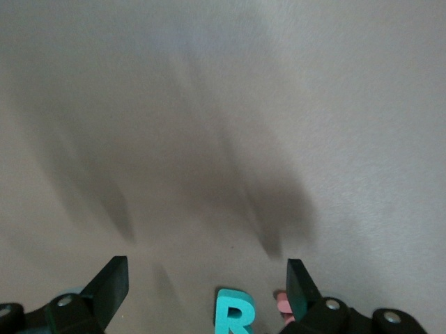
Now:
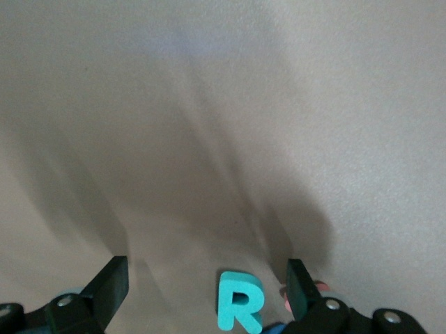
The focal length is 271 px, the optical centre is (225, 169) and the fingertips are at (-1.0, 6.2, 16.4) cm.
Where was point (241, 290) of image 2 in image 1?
[235, 305]
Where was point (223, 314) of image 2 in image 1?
[219, 326]
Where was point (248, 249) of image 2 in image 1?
[242, 270]
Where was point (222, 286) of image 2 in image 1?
[219, 301]
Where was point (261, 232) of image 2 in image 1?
[255, 246]
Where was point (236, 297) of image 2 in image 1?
[231, 311]
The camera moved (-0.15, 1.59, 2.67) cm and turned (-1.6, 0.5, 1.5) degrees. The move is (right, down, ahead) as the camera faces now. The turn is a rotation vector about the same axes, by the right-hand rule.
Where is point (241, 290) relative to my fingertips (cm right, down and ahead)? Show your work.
In image 1: (235, 305)
Lens distortion: small
Corrected for the turn = (235, 305) rotated by (1.6, -0.5, -1.5) degrees = (236, 295)
Parallax in x = 236 − 241 = -5 px, too small to triangulate
Depth ≈ 14.9 cm
Right of the camera = (x − centre x) × depth ÷ focal length = (241 − 225) × 14.9 ÷ 271 = 0.9 cm
Down from the camera = (y − centre y) × depth ÷ focal length = (290 − 169) × 14.9 ÷ 271 = 6.7 cm
From the fingertips = (right, down, depth) − fingertips = (0.9, 6.7, 14.9) − (-1.0, 6.2, 16.4) = (1.9, 0.5, -1.5) cm
Is that point where the fingertips would close? yes
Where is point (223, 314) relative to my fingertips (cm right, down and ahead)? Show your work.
In image 1: (219, 326)
Lens distortion: small
Corrected for the turn = (219, 326) rotated by (1.6, -0.5, -1.5) degrees = (221, 316)
Parallax in x = 221 − 223 = -2 px, too small to triangulate
Depth ≈ 15.4 cm
Right of the camera = (x − centre x) × depth ÷ focal length = (223 − 225) × 15.4 ÷ 271 = -0.1 cm
Down from the camera = (y − centre y) × depth ÷ focal length = (314 − 169) × 15.4 ÷ 271 = 8.2 cm
From the fingertips = (right, down, depth) − fingertips = (-0.1, 8.2, 15.4) − (-1.0, 6.2, 16.4) = (0.9, 2.0, -1.0) cm
Is that point where the fingertips would close? no
